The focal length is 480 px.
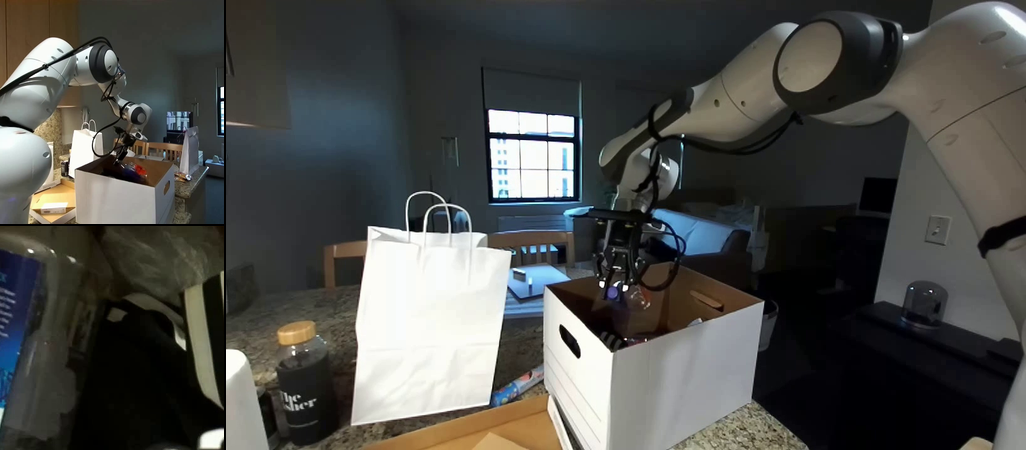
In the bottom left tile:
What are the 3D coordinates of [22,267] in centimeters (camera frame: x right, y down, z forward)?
(-4.1, -3.3, 24.5)

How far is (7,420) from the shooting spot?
250 millimetres

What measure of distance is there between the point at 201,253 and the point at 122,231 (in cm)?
5.5

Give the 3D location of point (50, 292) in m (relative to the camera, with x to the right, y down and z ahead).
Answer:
(-0.028, -0.022, 0.244)

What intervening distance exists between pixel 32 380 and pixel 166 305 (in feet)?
0.363

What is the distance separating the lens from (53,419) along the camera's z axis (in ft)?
0.876

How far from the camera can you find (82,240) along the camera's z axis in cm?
26.1

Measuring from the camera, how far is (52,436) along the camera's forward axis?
0.271 m

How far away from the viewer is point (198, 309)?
0.792ft

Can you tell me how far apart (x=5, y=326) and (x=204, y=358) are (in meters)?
0.097

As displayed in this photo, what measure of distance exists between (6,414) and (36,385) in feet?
0.064

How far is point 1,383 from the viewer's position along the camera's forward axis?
0.814 feet

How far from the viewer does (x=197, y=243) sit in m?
0.322

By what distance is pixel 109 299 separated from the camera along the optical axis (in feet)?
1.078

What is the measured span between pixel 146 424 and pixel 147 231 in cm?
13.5

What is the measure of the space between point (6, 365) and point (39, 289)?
4.0 cm

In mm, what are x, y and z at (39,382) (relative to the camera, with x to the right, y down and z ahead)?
(-35, 23, 250)

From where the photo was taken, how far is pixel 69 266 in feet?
0.814
